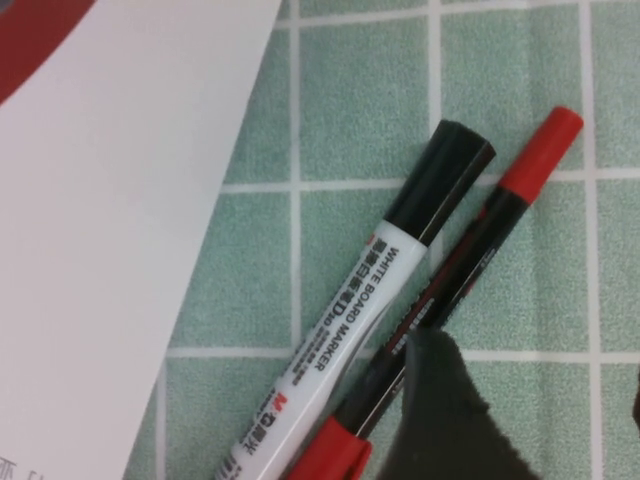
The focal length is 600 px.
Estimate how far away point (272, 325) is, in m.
0.177
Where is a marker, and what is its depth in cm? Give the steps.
Location: (456, 155)
Edges: (333, 298), (376, 325)
Apparent span = √((376 - 333)² + (325 - 298)²) = 51 px
Actual span ≈ 1.4 cm
Distance = focal length · actual span / apparent span = 600 · 1.4 / 51 = 16.5 cm
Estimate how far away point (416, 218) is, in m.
0.158
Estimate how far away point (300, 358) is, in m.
0.165
